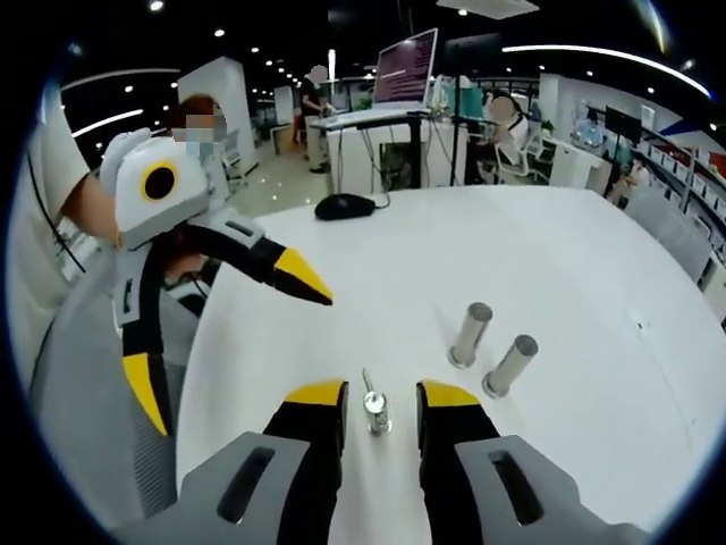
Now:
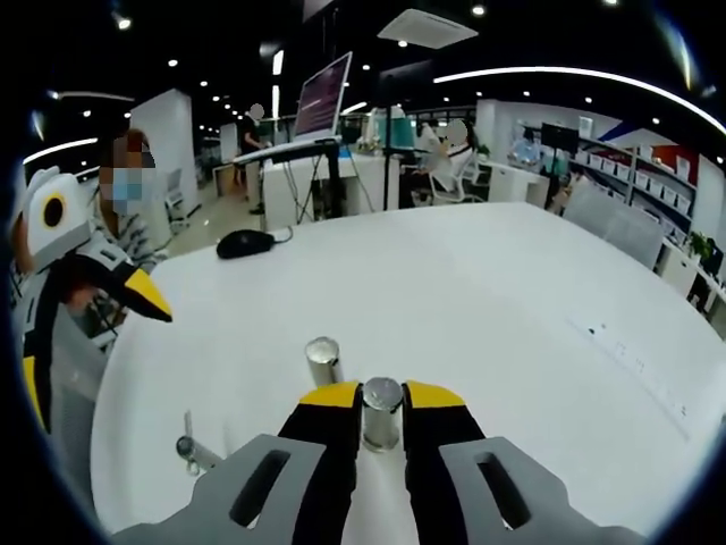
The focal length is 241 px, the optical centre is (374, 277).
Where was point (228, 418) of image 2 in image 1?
[361, 374]
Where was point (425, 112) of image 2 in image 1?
[487, 81]
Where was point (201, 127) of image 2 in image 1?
[254, 91]
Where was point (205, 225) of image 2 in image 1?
[262, 183]
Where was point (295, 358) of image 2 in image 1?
[419, 319]
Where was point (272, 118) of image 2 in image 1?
[329, 80]
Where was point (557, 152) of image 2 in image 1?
[620, 139]
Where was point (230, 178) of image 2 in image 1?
[289, 138]
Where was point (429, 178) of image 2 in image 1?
[495, 150]
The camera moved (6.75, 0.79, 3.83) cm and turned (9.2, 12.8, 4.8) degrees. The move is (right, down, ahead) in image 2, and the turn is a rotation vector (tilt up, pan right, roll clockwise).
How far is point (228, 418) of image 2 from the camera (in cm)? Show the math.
Same point in image 1: (361, 374)
Lens distortion: too large to triangulate
Depth ≈ 13.6 cm
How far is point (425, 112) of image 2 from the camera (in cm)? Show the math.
Same point in image 1: (487, 81)
Lens distortion: too large to triangulate
Depth ≈ 465.9 cm
